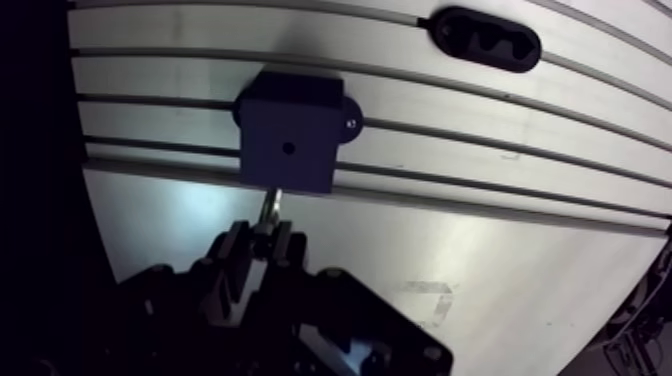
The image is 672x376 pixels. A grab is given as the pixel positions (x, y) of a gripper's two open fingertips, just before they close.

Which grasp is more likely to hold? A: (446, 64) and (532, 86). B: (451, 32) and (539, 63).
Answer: B

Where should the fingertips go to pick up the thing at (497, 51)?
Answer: [[452, 36], [540, 57]]

